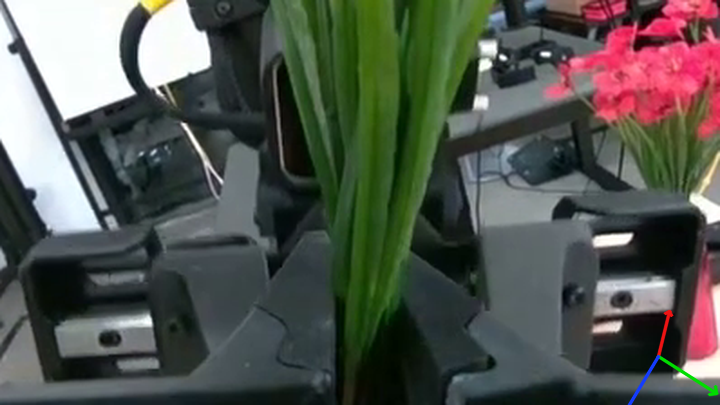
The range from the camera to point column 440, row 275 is 0.088 m.
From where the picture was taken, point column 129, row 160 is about 3.371 m away.
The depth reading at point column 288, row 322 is 0.071 m.
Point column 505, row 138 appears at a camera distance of 0.931 m.
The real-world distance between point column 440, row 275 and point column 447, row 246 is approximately 0.078 m.
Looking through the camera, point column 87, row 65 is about 2.939 m away.
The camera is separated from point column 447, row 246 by 0.164 m.
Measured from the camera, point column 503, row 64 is 1.055 m away.
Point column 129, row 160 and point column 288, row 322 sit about 3.582 m from each other.
